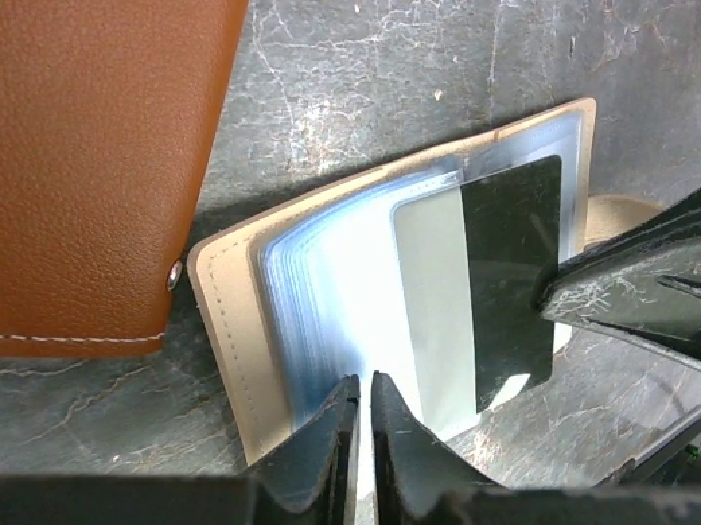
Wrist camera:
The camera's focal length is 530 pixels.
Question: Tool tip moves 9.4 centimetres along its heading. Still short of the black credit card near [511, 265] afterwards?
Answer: no

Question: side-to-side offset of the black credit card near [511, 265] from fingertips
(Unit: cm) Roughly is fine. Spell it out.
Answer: right by five centimetres

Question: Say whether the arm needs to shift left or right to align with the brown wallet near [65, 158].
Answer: left

